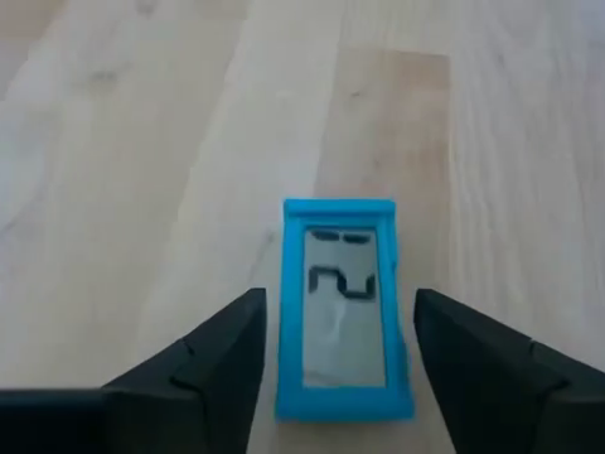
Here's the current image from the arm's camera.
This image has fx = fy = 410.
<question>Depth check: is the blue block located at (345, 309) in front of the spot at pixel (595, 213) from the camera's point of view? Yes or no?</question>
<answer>Yes.</answer>
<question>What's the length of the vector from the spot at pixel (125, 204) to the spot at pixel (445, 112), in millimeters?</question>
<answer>Around 124 millimeters.</answer>
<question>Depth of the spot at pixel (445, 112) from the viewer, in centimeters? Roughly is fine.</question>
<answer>Around 16 centimeters.</answer>
